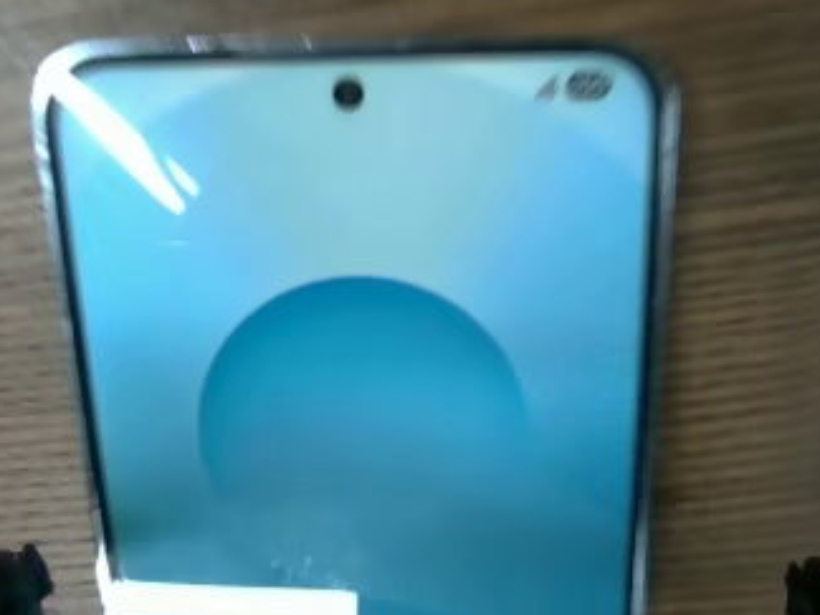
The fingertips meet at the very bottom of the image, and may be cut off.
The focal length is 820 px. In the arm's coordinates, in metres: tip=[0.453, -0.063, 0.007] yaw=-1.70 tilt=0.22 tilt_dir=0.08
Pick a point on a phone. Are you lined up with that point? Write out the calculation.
Phone: pixel (363, 218)
Going straight down, the gripper lands at: (431, 546)
Offset right in the picture ~ -0.008 m
Offset up in the picture ~ 0.042 m
Picture right, in the arm's axes = (cos(yaw), sin(yaw)) = (cos(-1.70), sin(-1.70)) = (-0.129, -0.992)
Picture up, in the arm's axes = (-sin(yaw), cos(yaw)) = (0.992, -0.129)
Move = offset right * picture right + offset up * picture up = -0.008 * (-0.129, -0.992) + 0.042 * (0.992, -0.129) = (0.043, 0.003) m
Target = tip + move = (0.453, -0.063) + (0.043, 0.003) = (0.496, -0.060) m
Length of the move = sqrt(0.043**2 + 0.003**2) = 0.043 m
Lined up (within 0.02 m)? 0.043 >= 0.02, so no
